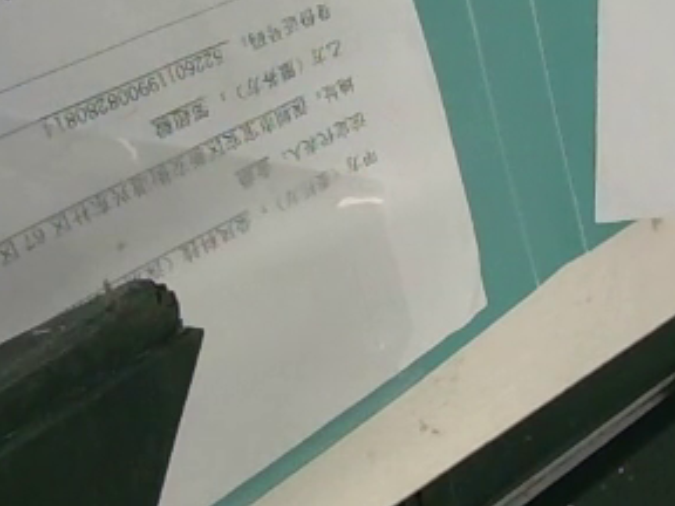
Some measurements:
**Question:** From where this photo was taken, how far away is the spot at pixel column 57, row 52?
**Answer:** 19.2 centimetres.

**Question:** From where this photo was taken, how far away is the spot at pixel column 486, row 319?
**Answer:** 27.2 centimetres.

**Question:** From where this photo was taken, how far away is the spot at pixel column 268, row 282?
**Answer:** 23.0 centimetres.

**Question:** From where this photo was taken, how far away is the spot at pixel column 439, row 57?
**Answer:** 24.2 centimetres.

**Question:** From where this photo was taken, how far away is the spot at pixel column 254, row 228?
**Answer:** 22.4 centimetres.

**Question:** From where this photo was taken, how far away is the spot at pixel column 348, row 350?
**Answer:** 24.7 centimetres.

